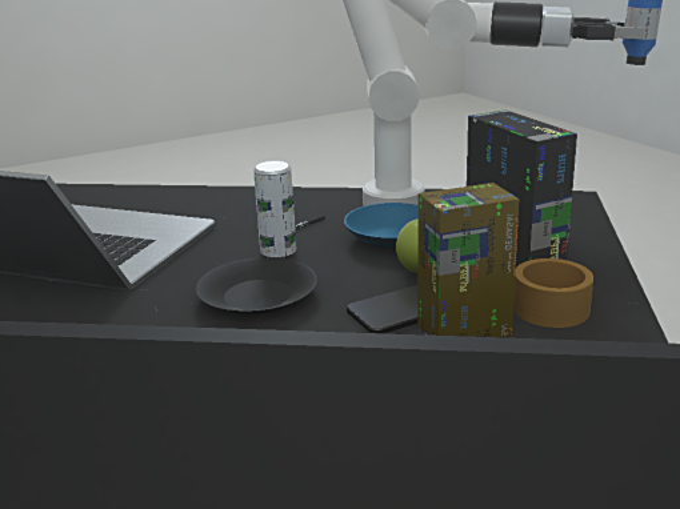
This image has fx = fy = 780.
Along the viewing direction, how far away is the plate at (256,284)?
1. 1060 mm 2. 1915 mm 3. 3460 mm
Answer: 1. 1060 mm
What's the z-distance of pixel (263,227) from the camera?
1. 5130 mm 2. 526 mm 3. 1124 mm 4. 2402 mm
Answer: 3. 1124 mm
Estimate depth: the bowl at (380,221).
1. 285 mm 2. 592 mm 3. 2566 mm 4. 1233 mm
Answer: 4. 1233 mm
